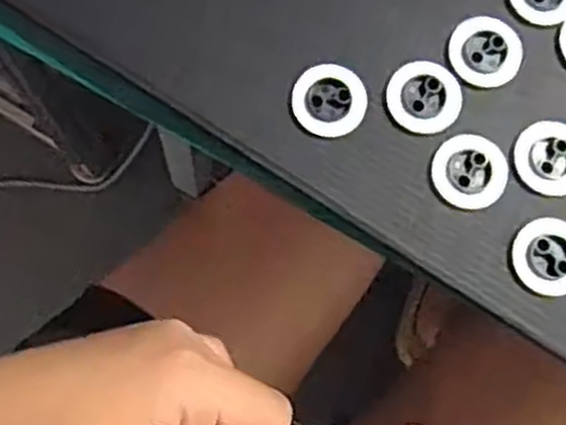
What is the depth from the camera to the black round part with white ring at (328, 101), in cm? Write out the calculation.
Edge pixels: (289, 101), (368, 101)
True span parallel to the image plane ≈ 3.0 cm
Span in pixels = 368 − 289 = 79 px
Focal length ≈ 790 px
Distance from the camera = focal length × true span ÷ span in pixels = 790 × 3.0 ÷ 79 = 30.0 cm
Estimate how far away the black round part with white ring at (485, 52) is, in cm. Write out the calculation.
Edge pixels: (446, 51), (523, 51)
True span parallel to the image plane ≈ 3.0 cm
Span in pixels = 523 − 446 = 77 px
Distance from the camera = focal length × true span ÷ span in pixels = 790 × 3.0 ÷ 77 = 30.8 cm
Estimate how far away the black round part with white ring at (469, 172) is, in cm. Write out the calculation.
Edge pixels: (429, 173), (509, 173)
True span parallel to the image plane ≈ 3.0 cm
Span in pixels = 509 − 429 = 80 px
Distance from the camera = focal length × true span ÷ span in pixels = 790 × 3.0 ÷ 80 = 29.6 cm
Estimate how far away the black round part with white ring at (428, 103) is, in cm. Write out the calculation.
Edge pixels: (384, 98), (463, 98)
True span parallel to the image plane ≈ 3.0 cm
Span in pixels = 463 − 384 = 79 px
Distance from the camera = focal length × true span ÷ span in pixels = 790 × 3.0 ÷ 79 = 30.0 cm
